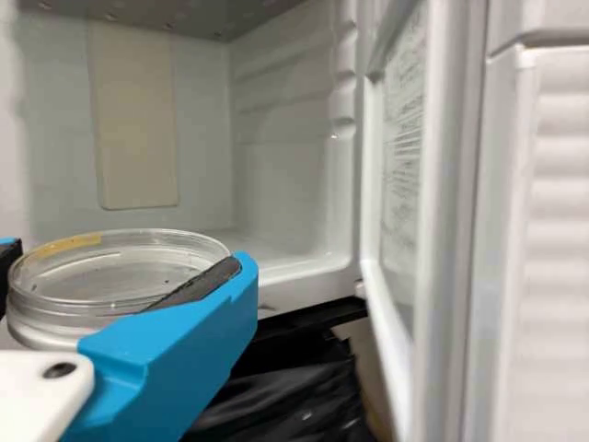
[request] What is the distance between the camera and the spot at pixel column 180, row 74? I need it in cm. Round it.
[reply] ~55 centimeters
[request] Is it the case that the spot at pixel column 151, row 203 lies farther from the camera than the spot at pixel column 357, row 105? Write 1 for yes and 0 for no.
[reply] 1
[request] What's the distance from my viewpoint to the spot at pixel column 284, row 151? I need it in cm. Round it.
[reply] ~49 centimeters
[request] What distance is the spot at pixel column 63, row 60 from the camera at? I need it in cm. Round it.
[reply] ~48 centimeters
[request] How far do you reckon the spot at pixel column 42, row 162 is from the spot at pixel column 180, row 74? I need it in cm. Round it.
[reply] ~20 centimeters
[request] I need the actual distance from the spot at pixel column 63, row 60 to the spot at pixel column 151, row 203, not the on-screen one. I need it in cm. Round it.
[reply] ~19 centimeters
